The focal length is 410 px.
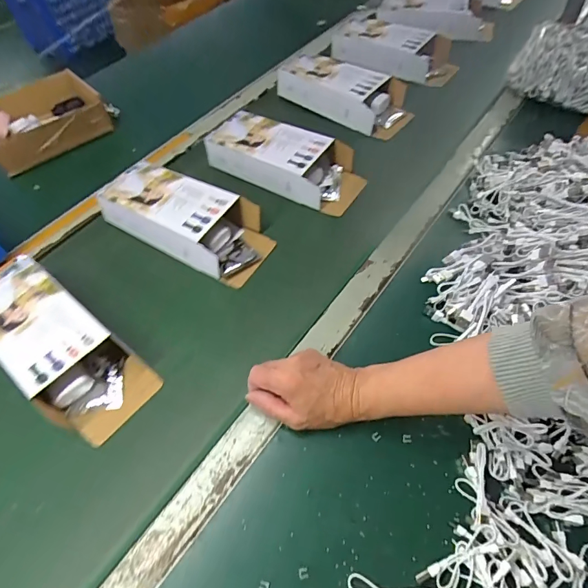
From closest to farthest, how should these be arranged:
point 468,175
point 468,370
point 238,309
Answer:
point 468,370
point 238,309
point 468,175

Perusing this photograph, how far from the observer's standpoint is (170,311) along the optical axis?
56.0cm

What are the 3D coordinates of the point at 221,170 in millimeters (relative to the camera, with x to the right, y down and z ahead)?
(-121, -204, 674)

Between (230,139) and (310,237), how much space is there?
20.9 cm

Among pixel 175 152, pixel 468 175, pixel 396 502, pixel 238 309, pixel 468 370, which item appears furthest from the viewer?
pixel 175 152

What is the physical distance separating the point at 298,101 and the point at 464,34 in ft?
1.562

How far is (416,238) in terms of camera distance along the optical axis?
56.8 cm

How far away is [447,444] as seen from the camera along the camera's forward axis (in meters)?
0.400

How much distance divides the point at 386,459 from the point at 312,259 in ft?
0.973

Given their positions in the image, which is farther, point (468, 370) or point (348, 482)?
point (348, 482)

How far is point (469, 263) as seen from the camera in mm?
504

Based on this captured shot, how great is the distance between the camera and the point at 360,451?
0.403 metres

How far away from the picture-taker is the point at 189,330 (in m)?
0.567

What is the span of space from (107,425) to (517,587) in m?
0.412

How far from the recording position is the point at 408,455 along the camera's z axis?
0.399m

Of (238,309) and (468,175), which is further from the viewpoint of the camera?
(468,175)

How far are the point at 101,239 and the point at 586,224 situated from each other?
64.5cm

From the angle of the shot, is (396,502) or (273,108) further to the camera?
(273,108)

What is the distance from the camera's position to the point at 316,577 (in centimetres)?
34.5

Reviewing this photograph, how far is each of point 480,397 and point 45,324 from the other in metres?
0.458

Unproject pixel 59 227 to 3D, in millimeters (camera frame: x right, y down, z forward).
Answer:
(-350, -99, 607)

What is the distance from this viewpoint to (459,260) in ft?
1.670

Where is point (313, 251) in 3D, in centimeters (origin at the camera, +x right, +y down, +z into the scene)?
(2.8, -6.3, 59.7)
